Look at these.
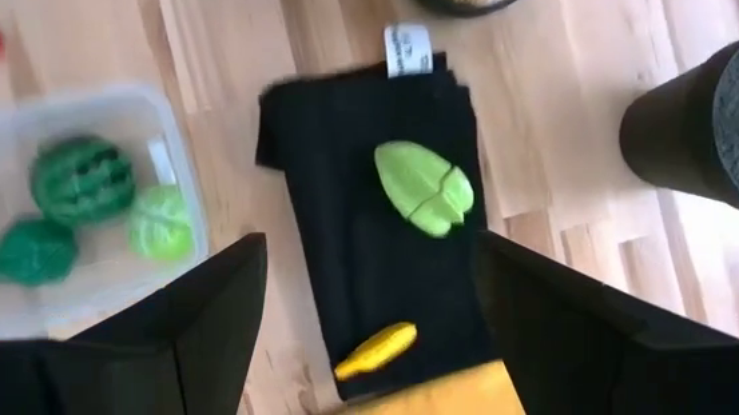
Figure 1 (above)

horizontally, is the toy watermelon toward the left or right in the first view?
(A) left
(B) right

(A) left

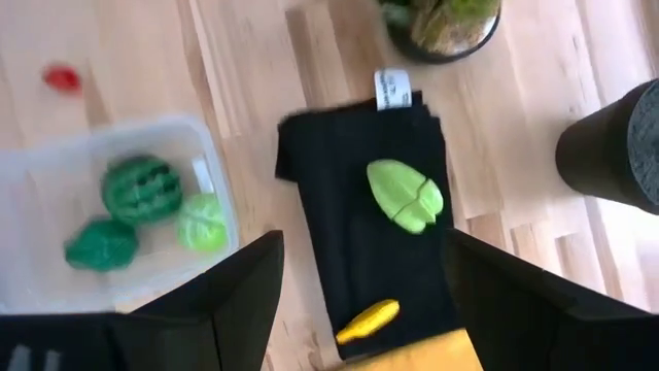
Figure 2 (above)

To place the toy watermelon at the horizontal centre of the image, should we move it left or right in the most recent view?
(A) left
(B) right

(B) right

